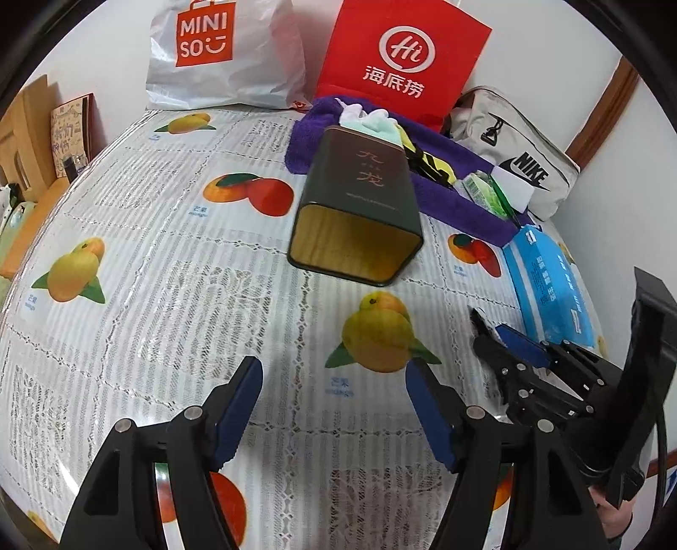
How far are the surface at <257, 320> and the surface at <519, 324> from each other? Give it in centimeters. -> 26.3cm
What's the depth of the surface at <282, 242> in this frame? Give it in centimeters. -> 19.4cm
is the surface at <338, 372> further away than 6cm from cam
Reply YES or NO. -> YES
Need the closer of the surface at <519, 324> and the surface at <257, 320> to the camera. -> The surface at <257, 320>
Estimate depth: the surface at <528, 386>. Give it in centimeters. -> 12.0cm
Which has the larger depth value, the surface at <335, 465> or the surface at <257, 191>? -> The surface at <257, 191>
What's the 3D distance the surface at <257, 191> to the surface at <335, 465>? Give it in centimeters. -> 22.3cm
